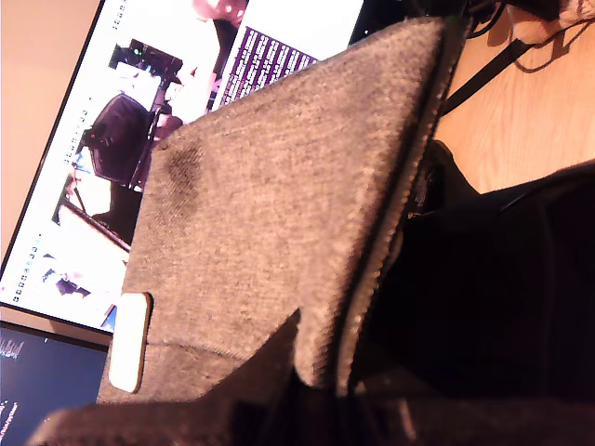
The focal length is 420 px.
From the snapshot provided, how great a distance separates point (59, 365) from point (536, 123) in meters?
0.577

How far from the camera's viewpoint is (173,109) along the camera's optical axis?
0.541m

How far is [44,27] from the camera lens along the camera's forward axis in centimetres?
51.7

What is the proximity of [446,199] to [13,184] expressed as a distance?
511 mm

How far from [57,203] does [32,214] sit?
0.031 m

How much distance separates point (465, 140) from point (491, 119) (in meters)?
0.038

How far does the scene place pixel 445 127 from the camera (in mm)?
527

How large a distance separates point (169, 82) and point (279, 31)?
16.0 cm

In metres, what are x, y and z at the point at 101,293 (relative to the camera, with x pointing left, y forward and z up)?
(0.257, 0.537, -0.083)

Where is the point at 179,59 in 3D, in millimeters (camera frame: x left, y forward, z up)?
(158, 538, 214)

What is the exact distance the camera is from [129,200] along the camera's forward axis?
0.538 meters

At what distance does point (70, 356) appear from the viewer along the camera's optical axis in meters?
0.510

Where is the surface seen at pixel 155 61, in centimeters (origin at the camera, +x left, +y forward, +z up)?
(18.7, 53.2, 21.0)

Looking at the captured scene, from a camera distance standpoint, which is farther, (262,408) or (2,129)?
(2,129)

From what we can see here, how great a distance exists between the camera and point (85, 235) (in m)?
0.529

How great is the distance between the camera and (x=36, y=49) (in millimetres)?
515

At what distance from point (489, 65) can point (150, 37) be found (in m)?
0.410

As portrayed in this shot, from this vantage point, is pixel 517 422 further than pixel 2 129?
No

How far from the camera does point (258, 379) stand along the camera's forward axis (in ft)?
0.287

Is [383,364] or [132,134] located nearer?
[383,364]

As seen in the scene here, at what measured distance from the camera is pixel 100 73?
20.50 inches

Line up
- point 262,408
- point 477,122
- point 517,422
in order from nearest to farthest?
point 517,422
point 262,408
point 477,122

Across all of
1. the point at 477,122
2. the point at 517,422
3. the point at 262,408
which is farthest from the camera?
the point at 477,122
